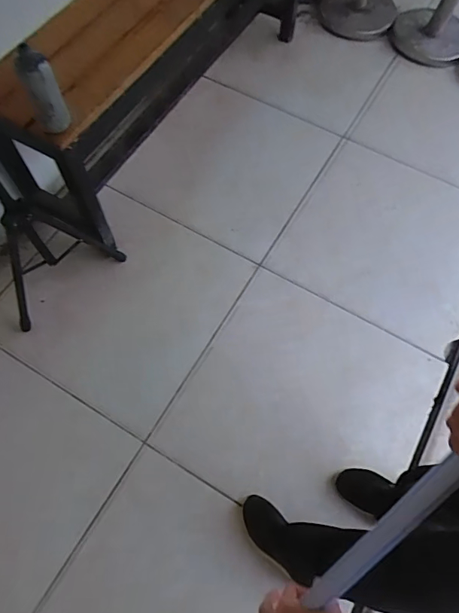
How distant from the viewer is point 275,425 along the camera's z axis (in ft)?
3.80

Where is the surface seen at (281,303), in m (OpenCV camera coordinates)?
(0.156, -0.008, 1.288)

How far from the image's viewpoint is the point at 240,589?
97.0cm

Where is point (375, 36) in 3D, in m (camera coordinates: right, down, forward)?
(0.576, -1.062, 1.701)

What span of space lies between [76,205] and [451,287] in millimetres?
1174

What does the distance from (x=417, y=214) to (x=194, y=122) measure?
825 millimetres

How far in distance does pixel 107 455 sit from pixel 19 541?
0.28 metres

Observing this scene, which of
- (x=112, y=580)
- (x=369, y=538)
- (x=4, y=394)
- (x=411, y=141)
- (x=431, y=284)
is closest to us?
(x=369, y=538)

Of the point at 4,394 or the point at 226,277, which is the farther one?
the point at 226,277

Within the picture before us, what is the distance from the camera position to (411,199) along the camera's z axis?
4.706 feet

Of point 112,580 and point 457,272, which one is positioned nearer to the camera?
point 112,580

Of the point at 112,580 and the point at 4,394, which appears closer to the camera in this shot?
the point at 112,580

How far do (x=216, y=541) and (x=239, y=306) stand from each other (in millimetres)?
614

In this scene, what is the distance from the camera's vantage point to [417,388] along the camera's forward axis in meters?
1.19

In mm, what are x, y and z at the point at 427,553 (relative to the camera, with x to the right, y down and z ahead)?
(225, 279, 489)

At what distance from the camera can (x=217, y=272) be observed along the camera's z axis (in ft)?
4.47

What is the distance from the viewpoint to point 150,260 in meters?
1.34

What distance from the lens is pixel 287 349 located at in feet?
4.10

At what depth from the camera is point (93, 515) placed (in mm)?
1062

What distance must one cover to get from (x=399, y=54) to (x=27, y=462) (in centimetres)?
187.3

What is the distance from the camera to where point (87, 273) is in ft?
4.13

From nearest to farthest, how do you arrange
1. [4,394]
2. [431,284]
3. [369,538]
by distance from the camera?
[369,538], [4,394], [431,284]

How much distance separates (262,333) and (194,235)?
1.297ft
